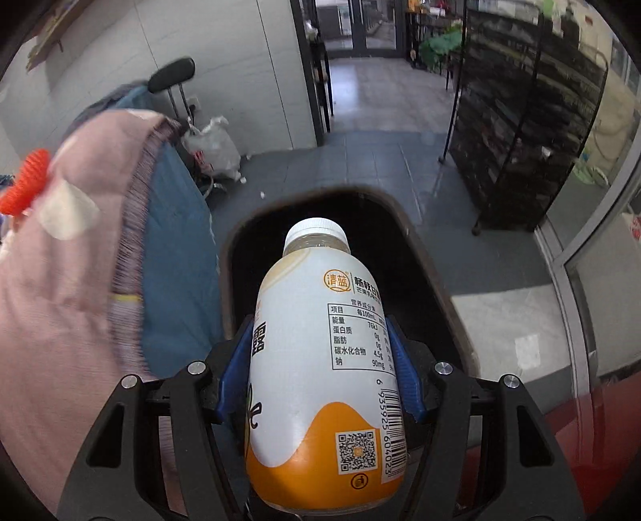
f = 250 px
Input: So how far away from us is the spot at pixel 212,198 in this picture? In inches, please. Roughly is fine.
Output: Somewhere near 45 in.
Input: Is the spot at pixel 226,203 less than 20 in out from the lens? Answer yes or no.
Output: no
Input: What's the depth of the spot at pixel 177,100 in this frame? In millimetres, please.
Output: 879 mm, roughly.
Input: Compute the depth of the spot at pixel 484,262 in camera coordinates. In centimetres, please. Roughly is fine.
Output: About 77 cm.
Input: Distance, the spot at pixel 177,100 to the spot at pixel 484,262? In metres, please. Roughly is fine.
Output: It's about 1.55 m.
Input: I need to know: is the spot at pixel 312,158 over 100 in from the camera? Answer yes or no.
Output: no
